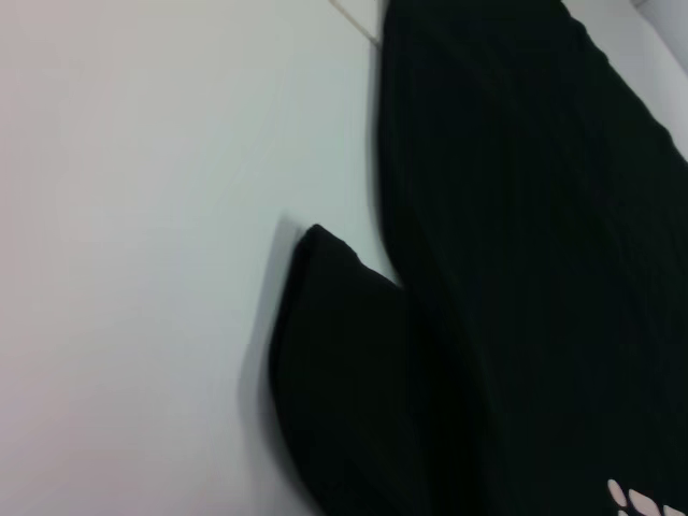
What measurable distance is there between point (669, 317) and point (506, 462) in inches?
11.03

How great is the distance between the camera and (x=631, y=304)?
0.43m

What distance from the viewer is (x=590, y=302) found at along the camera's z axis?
15.08 inches

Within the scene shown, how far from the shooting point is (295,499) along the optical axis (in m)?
0.19

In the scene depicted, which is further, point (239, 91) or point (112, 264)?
point (239, 91)

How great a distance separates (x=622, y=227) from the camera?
0.47 m

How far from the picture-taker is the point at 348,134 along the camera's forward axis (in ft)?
0.90

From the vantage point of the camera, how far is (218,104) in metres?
0.22

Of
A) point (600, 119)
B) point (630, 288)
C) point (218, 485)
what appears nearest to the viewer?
point (218, 485)

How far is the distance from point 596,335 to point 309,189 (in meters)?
0.21

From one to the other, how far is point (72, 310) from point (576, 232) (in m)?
0.33

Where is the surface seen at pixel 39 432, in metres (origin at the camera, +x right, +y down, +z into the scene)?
(-0.065, 0.037, 0.144)

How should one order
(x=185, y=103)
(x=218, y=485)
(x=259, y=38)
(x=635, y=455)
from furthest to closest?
1. (x=635, y=455)
2. (x=259, y=38)
3. (x=185, y=103)
4. (x=218, y=485)

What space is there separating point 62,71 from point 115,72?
0.056 ft

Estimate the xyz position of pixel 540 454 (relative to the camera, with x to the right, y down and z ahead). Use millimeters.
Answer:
(86, 82, 280)

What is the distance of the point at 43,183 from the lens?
0.17m

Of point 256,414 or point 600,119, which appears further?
point 600,119

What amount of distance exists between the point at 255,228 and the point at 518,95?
27.2 cm

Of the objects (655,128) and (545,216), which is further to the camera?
(655,128)

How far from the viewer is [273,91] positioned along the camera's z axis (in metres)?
0.25

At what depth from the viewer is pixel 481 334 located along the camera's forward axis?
0.28m

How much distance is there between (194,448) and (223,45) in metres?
0.14

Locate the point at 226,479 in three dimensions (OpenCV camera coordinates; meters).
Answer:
(-0.029, 0.057, 0.172)
